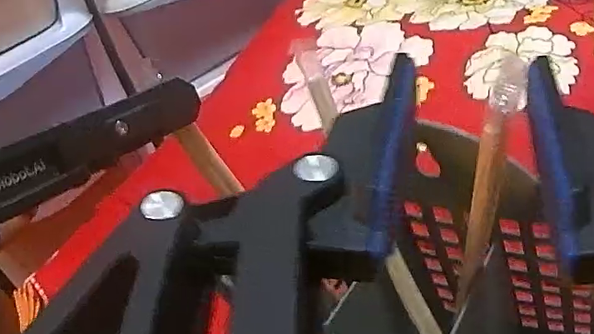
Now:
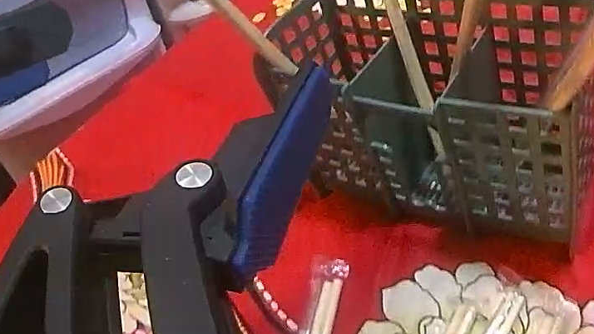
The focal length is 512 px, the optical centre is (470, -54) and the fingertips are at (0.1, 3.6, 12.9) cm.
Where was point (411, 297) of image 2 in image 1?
out of view
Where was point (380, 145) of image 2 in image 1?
out of view
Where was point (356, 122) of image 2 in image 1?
out of view
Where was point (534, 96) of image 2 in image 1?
[556, 317]
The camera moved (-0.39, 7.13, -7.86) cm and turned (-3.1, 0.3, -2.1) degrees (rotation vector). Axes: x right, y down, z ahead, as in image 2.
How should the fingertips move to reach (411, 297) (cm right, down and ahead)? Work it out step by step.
In image 1: out of view, so can't triangulate
Depth: about 21.8 cm
Right of the camera: about -3.1 cm
Down from the camera: about 18.1 cm
Offset = (right, down, depth) - fingertips = (-3.1, 18.1, 21.8) - (0.1, 3.6, 12.9) = (-3.2, 14.5, 8.9) cm
If I closed now, would that point be between the fingertips? no
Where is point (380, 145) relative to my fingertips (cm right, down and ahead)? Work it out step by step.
In image 1: out of view, so can't triangulate
Depth: about 25.3 cm
Right of the camera: about -4.7 cm
Down from the camera: about 10.5 cm
Offset = (right, down, depth) - fingertips = (-4.7, 10.5, 25.3) - (0.1, 3.6, 12.9) = (-4.8, 6.9, 12.4) cm
If I closed now, would that point be between the fingertips? no
